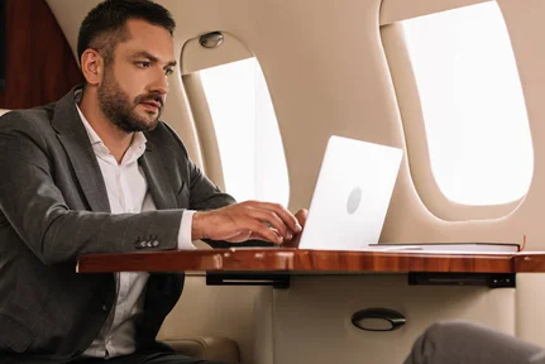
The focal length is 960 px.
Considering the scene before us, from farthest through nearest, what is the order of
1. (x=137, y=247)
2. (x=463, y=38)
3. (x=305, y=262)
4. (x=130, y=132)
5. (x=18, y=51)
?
(x=18, y=51) → (x=463, y=38) → (x=130, y=132) → (x=137, y=247) → (x=305, y=262)

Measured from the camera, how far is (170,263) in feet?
6.37

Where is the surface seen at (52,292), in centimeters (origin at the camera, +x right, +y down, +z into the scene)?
(-59, 30, 260)

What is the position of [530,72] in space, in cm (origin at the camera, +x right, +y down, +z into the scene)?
(98, -41, 361)

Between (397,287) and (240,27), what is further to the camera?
(240,27)

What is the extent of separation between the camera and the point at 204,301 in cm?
326

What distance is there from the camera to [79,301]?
260 centimetres

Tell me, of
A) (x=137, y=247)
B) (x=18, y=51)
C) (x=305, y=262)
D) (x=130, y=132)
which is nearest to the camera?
(x=305, y=262)

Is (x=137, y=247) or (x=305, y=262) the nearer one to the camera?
(x=305, y=262)

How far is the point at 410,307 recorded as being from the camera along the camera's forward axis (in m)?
2.36

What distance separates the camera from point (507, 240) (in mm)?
3735

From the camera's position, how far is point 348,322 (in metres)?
2.45

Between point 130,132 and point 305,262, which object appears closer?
point 305,262

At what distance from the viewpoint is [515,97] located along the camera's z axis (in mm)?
4138

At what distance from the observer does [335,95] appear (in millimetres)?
4545

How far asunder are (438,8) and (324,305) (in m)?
1.85

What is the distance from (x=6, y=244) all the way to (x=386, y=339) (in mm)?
1100

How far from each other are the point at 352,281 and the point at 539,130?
1.53 m

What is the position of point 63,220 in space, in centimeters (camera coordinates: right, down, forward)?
(-51, 9, 234)

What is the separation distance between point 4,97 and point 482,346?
4739 millimetres

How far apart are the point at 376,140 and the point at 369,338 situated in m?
2.07

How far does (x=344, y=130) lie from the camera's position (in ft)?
15.0

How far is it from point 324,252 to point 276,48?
3.06 meters
